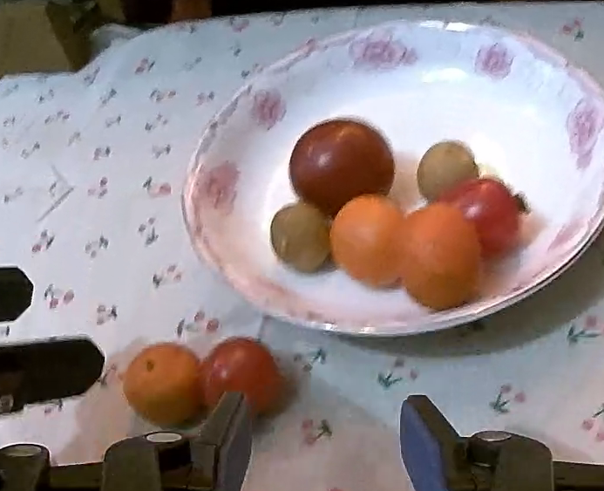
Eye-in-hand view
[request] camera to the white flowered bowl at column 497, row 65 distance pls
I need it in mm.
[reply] 291 millimeters or so.
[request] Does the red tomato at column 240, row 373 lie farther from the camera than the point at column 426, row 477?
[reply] Yes
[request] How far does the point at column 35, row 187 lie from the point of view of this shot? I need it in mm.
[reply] It's roughly 353 millimeters from the lens.
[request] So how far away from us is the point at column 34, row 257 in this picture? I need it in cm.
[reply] It's 31.5 centimeters away.
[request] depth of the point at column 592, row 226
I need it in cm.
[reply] I'd estimate 20.5 centimeters.
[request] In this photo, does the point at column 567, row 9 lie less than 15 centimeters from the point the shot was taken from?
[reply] No
